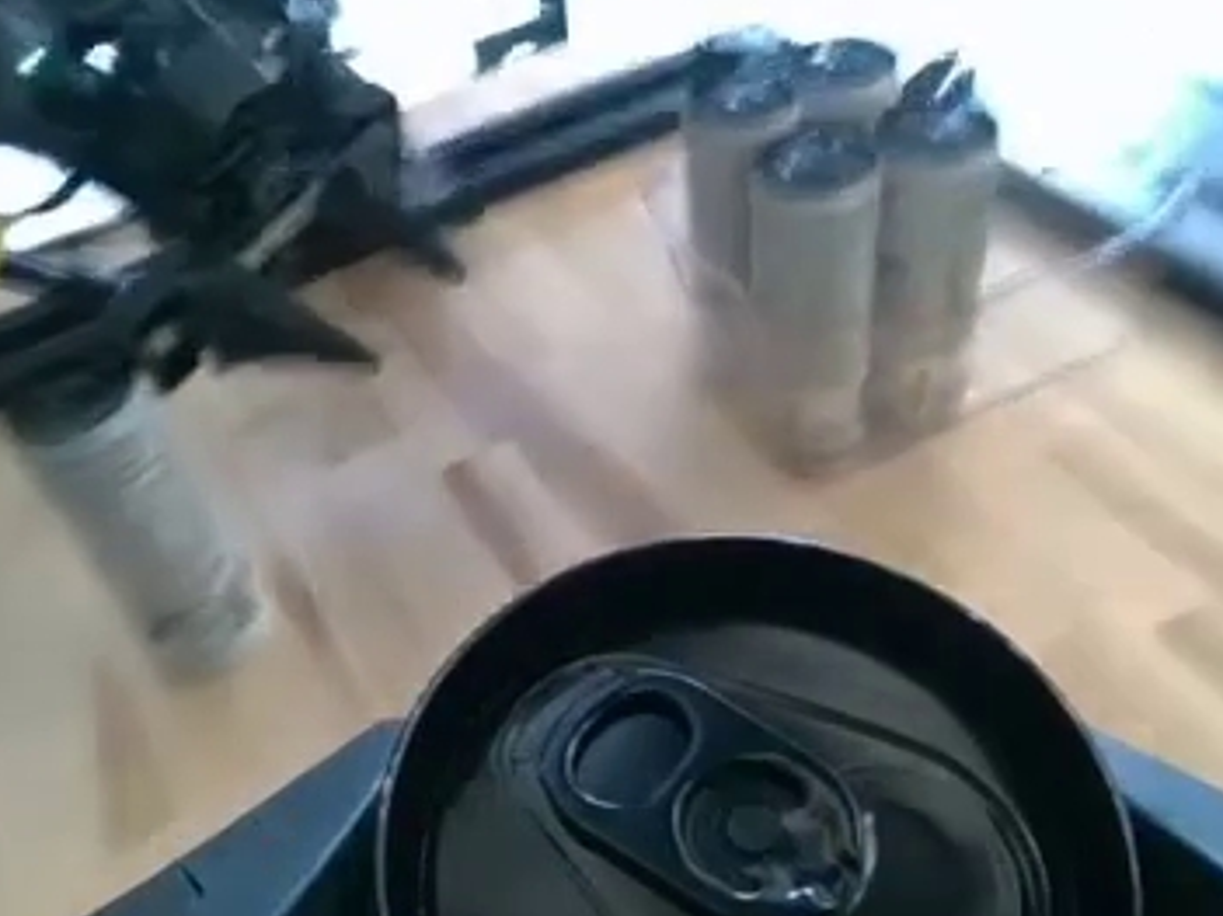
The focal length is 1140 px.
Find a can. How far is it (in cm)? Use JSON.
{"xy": [817, 182], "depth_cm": 48.4}
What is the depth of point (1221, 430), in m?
0.577
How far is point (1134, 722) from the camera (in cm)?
47.4
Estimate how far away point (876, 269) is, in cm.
51.3
